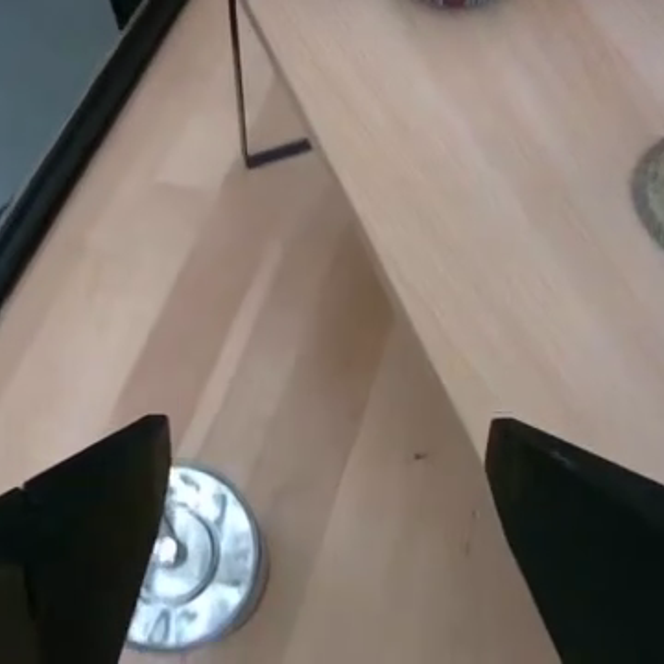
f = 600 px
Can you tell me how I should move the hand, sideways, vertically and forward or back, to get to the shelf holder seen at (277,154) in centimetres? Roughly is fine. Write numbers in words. left: one centimetre, up: three centimetres, forward: thirty-six centimetres
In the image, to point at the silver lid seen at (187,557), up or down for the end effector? down
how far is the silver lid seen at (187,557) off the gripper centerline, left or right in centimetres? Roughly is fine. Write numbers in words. left: four centimetres
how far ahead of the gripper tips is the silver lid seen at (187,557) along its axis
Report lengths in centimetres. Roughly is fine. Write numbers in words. ten centimetres
